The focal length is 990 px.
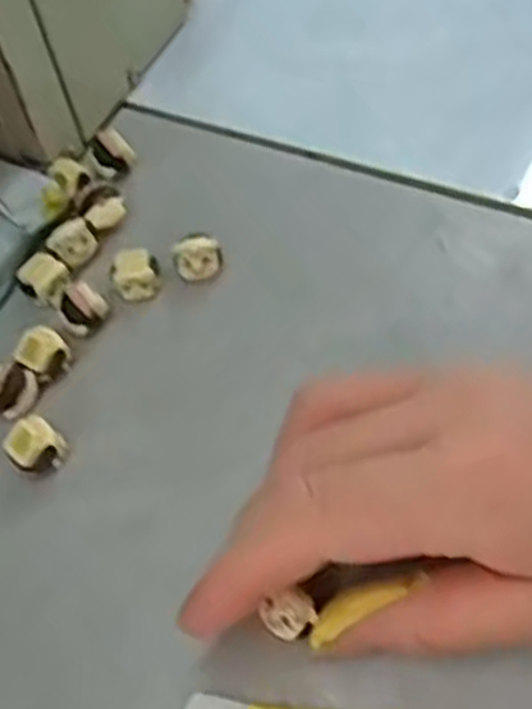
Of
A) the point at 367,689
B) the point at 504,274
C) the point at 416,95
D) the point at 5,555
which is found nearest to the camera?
the point at 367,689

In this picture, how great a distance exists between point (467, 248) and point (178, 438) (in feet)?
0.38

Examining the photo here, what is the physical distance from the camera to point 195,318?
328mm

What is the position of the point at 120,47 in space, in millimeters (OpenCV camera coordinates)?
(-55, -117, 375)

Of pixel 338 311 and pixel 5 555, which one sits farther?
pixel 338 311

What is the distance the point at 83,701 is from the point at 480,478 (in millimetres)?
123

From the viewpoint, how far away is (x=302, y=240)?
33.4 cm

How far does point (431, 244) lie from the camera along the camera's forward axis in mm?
329

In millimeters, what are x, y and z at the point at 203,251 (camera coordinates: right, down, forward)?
(-21, -35, 328)

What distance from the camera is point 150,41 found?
1.280ft

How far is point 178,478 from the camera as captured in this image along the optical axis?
0.983ft

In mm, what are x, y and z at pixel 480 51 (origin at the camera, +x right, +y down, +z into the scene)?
(84, -119, 382)

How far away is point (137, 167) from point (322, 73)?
0.09 metres

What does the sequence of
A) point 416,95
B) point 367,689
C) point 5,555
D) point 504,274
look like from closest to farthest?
1. point 367,689
2. point 5,555
3. point 504,274
4. point 416,95

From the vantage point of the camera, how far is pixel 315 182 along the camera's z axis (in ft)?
1.14

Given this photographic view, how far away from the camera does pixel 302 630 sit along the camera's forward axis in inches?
10.07

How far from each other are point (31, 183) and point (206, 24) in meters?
0.13

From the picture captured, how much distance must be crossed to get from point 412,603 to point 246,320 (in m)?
0.12

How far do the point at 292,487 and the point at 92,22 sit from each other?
0.21 metres

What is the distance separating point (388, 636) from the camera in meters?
0.25

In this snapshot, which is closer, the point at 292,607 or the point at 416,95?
the point at 292,607

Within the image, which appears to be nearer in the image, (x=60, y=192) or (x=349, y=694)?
(x=349, y=694)

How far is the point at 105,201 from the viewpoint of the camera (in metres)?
0.35
